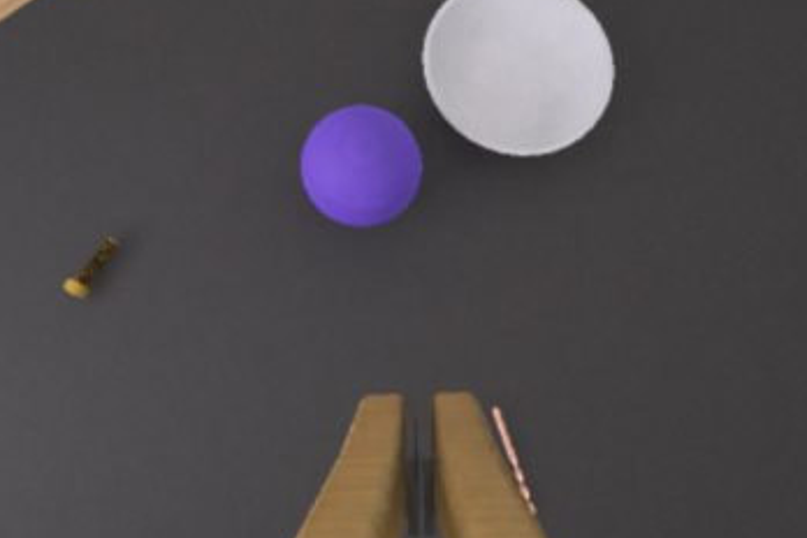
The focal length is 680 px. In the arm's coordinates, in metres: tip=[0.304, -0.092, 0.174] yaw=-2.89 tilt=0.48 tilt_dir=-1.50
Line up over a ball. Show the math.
Ball: at (360, 165)
Spot straight below the gripper: (378, 390)
Gap right in the picture: about -0.010 m
Gap up in the picture: about 0.113 m
Picture right, in the arm's axes = (cos(yaw), sin(yaw)) = (cos(-2.89), sin(-2.89)) = (-0.969, -0.249)
Picture up, in the arm's axes = (-sin(yaw), cos(yaw)) = (0.249, -0.969)
Move = gap right * picture right + gap up * picture up = -0.010 * (-0.969, -0.249) + 0.113 * (0.249, -0.969) = (0.038, -0.107) m
Goal = tip + move = (0.304, -0.092) + (0.038, -0.107) = (0.342, -0.199) m
Distance to move = sqrt(0.038^2 + (-0.107)^2) = 0.114 m
Lined up before the move (within 0.02 m)? 0.114 >= 0.02, so no
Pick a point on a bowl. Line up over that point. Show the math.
Bowl: at (518, 66)
Spot straight below the gripper: (378, 390)
Gap right in the picture: about 0.091 m
Gap up in the picture: about 0.199 m
Picture right, in the arm's axes = (cos(yaw), sin(yaw)) = (cos(-2.89), sin(-2.89)) = (-0.969, -0.249)
Picture up, in the arm's axes = (-sin(yaw), cos(yaw)) = (0.249, -0.969)
Move = gap right * picture right + gap up * picture up = 0.091 * (-0.969, -0.249) + 0.199 * (0.249, -0.969) = (-0.039, -0.215) m
Goal = tip + move = (0.304, -0.092) + (-0.039, -0.215) = (0.265, -0.307) m
Distance to move = sqrt((-0.039)^2 + (-0.215)^2) = 0.219 m
Lined up before the move (within 0.02 m)? 0.219 >= 0.02, so no
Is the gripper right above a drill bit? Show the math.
Drill bit: at (511, 453)
Spot straight below the gripper: (378, 390)
Gap right in the picture: about 0.074 m
Gap up in the picture: about -0.037 m
Picture right, in the arm's axes = (cos(yaw), sin(yaw)) = (cos(-2.89), sin(-2.89)) = (-0.969, -0.249)
Picture up, in the arm's axes = (-sin(yaw), cos(yaw)) = (0.249, -0.969)
Move = gap right * picture right + gap up * picture up = 0.074 * (-0.969, -0.249) + (-0.037) * (0.249, -0.969) = (-0.081, 0.017) m
Goal = tip + move = (0.304, -0.092) + (-0.081, 0.017) = (0.223, -0.075) m
Distance to move = sqrt((-0.081)^2 + 0.017^2) = 0.083 m
Lined up (within 0.02 m)? 0.083 >= 0.02, so no
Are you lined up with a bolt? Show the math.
Bolt: at (91, 270)
Spot straight below the gripper: (378, 390)
Gap right in the picture: about -0.160 m
Gap up in the picture: about 0.070 m
Picture right, in the arm's axes = (cos(yaw), sin(yaw)) = (cos(-2.89), sin(-2.89)) = (-0.969, -0.249)
Picture up, in the arm's axes = (-sin(yaw), cos(yaw)) = (0.249, -0.969)
Move = gap right * picture right + gap up * picture up = -0.160 * (-0.969, -0.249) + 0.070 * (0.249, -0.969) = (0.172, -0.028) m
Goal = tip + move = (0.304, -0.092) + (0.172, -0.028) = (0.476, -0.120) m
Distance to move = sqrt(0.172^2 + (-0.028)^2) = 0.174 m
Lined up (within 0.02 m)? 0.174 >= 0.02, so no
